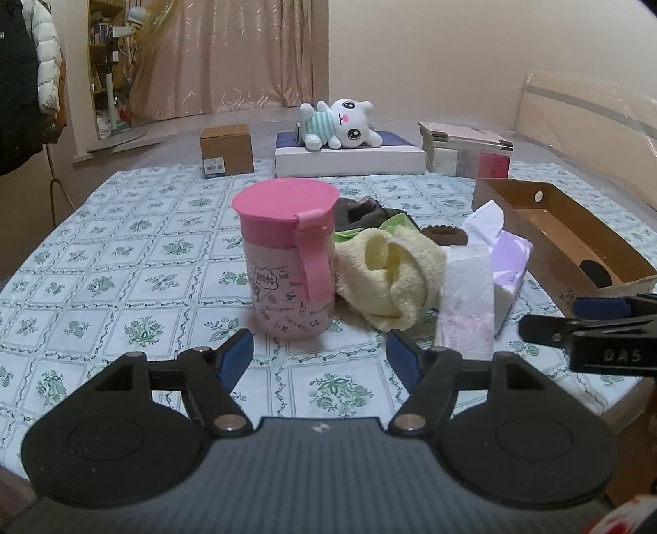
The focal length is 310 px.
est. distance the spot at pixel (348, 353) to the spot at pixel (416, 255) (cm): 11
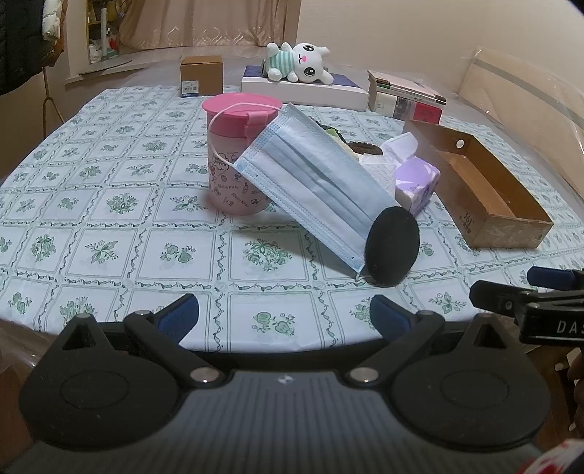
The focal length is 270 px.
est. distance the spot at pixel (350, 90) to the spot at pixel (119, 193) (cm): 63
